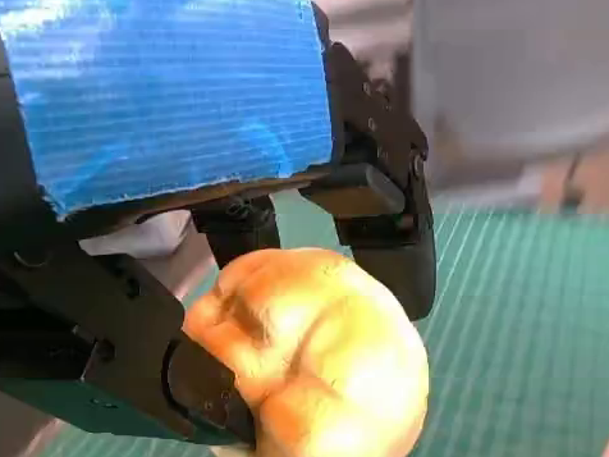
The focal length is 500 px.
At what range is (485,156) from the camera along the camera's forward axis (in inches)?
38.07

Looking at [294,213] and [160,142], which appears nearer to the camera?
[160,142]

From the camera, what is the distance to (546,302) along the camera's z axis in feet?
0.869

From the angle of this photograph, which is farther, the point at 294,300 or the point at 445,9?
the point at 445,9

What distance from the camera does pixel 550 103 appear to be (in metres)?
0.864

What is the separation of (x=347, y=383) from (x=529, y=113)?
2.944ft

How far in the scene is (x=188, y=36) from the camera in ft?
0.206

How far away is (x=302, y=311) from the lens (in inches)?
4.47

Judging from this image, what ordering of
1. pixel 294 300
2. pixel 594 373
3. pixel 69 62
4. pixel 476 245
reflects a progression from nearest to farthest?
pixel 69 62, pixel 294 300, pixel 594 373, pixel 476 245

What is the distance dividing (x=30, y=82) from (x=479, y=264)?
28.8 centimetres

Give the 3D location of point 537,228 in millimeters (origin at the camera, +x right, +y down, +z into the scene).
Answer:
(152, 0, 319)

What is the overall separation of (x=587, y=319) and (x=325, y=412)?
0.655 ft

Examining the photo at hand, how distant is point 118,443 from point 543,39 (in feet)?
2.681

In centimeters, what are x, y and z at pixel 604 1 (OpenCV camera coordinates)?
(44.1, -33.3, 72.9)

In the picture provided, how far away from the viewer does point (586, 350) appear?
234mm

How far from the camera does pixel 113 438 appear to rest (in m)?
0.255

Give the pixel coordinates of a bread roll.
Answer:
(312, 376)

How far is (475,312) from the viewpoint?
27.1 centimetres
